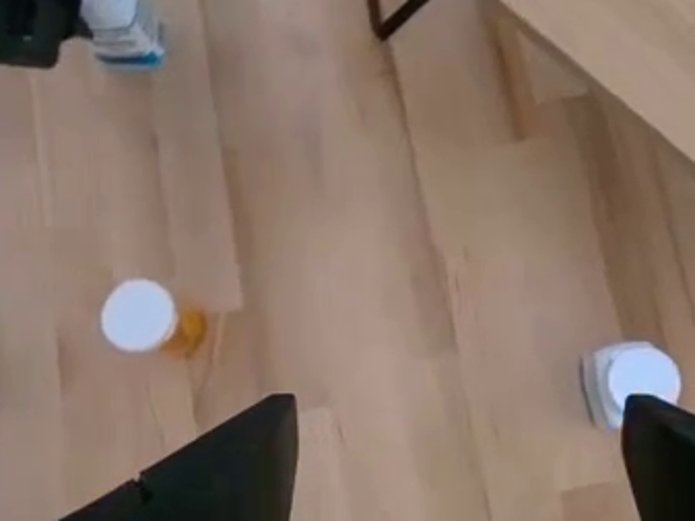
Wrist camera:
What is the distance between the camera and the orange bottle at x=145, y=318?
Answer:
41 centimetres
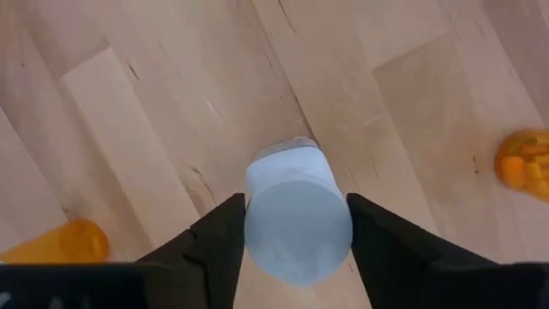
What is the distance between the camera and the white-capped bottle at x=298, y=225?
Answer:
9 centimetres
